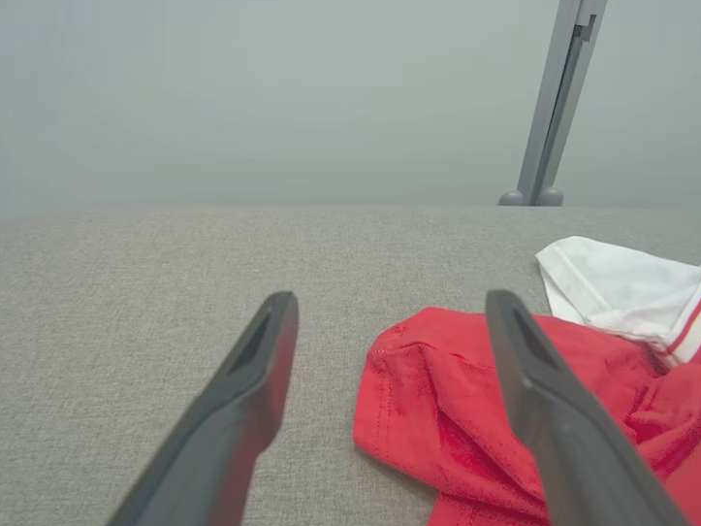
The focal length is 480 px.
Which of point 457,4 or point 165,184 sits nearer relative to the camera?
point 457,4

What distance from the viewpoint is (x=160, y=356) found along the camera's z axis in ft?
0.956

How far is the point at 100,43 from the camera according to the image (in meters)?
0.615

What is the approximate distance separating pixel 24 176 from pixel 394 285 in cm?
62.7

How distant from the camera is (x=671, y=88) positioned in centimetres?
66.9

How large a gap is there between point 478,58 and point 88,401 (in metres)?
0.599

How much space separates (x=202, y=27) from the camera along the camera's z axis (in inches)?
24.00

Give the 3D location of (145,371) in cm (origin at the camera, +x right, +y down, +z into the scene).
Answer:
(-11.6, 6.2, 28.3)

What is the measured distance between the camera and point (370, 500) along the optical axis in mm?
214

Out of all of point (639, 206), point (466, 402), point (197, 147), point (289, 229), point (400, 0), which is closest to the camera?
point (466, 402)

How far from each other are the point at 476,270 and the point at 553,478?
297 millimetres

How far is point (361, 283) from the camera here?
34.5cm

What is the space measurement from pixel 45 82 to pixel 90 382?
1.730 ft

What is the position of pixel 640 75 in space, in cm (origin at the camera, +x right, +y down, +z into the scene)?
(42.7, -27.8, 66.0)

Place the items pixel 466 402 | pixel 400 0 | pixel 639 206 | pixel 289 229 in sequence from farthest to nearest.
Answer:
pixel 639 206, pixel 400 0, pixel 289 229, pixel 466 402

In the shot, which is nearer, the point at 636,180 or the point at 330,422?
the point at 330,422

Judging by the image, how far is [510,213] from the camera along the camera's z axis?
44.2cm

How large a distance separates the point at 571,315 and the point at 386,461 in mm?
165

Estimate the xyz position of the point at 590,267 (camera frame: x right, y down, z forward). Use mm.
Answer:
(166, 3, 314)

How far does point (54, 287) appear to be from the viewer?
35.3 centimetres

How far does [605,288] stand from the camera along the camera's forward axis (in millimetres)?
295

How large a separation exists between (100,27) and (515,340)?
68.5 centimetres

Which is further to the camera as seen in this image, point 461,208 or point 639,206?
point 639,206
